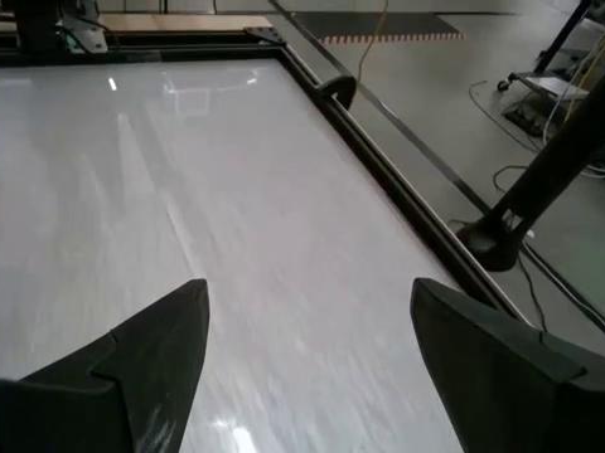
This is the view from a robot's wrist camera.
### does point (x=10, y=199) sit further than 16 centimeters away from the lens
yep

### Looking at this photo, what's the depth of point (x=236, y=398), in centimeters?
about 30.9 centimeters

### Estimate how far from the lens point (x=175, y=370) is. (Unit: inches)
about 3.1 inches

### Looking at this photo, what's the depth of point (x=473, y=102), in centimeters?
about 281.8 centimeters

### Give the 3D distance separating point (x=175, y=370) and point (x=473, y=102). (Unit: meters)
about 3.096 meters

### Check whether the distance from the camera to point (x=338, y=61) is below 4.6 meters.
yep

